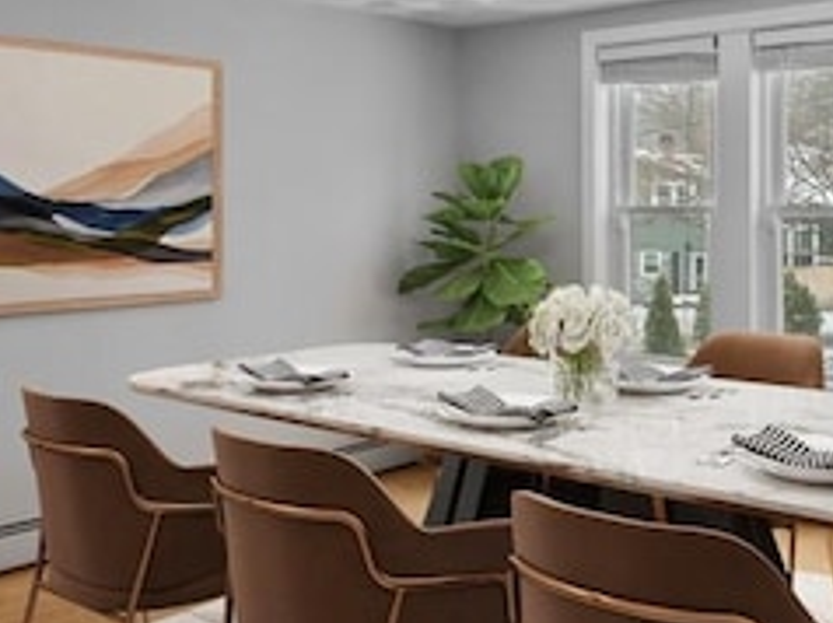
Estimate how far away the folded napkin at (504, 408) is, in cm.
247.3
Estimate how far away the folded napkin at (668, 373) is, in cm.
291.3
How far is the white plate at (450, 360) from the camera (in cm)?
338.1
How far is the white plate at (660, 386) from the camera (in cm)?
284.4
